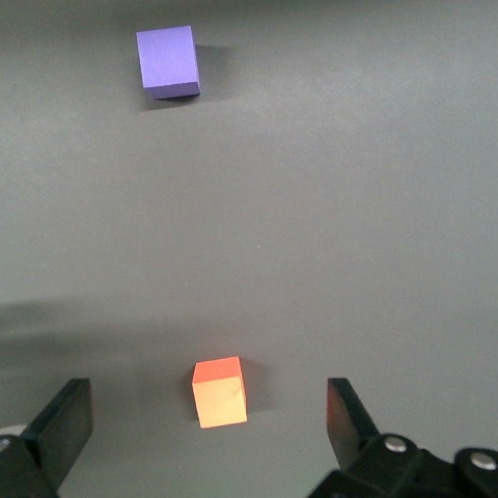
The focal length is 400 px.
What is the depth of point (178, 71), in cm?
44.9
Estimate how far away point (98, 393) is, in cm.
56.8
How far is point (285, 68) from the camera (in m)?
0.499
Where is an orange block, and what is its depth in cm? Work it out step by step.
Pixel: (220, 391)
Edges: (214, 360), (224, 426)
Apparent size = √((224 - 214)² + (426 - 360)²) = 67 px
Physical size ≈ 8.4 cm
Depth = focal length × physical size / apparent size = 400 × 8.4 / 67 = 50.1 cm
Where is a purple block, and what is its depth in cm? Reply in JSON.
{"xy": [169, 62], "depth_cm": 44.8}
